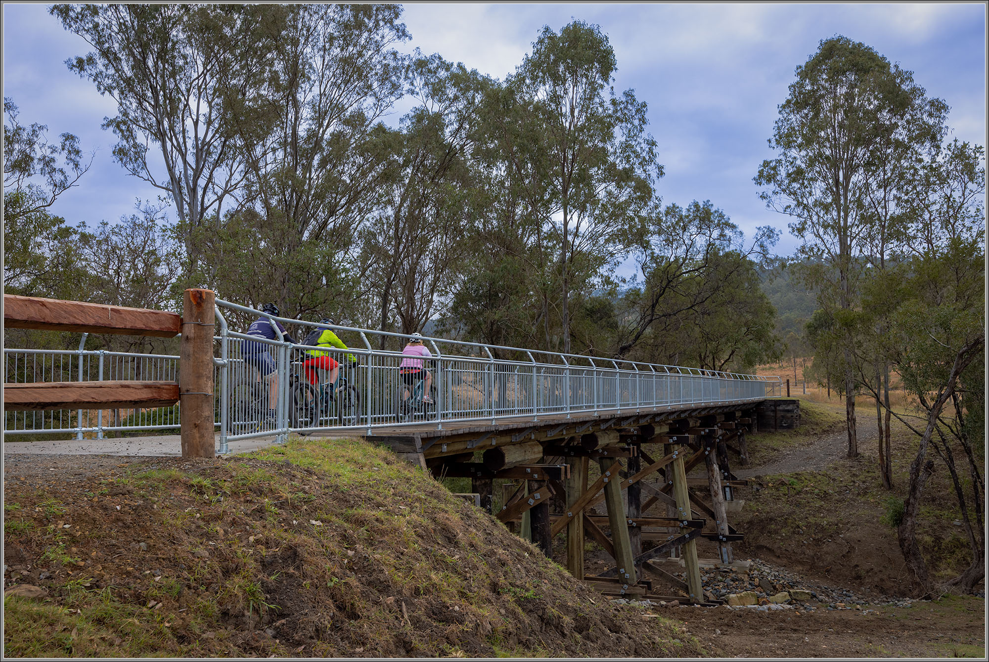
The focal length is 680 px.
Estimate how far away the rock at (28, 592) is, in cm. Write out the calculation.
Opposite edges: (4, 591), (48, 593)
Real size ~ 21.2 cm
Size in pixels = sqrt((48 - 4)**2 + (593 - 591)**2) = 44 px
Depth = focal length * real size / size in pixels = 680 * 21.2 / 44 = 327.6 cm
